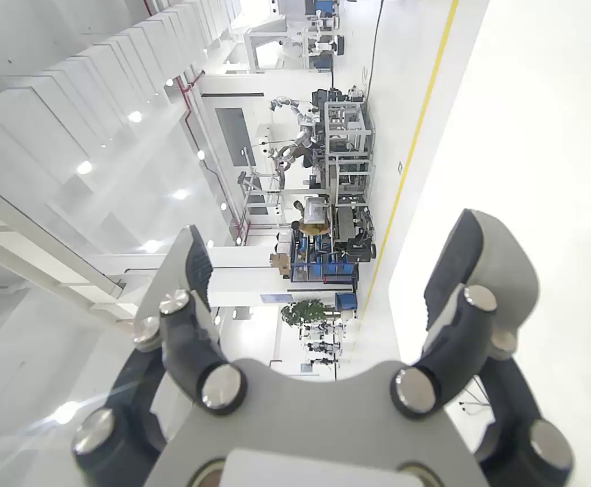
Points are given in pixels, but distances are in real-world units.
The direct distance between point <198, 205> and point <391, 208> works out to 16.5ft.
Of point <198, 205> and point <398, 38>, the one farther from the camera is point <198, 205>.
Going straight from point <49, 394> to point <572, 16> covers 20.7ft.
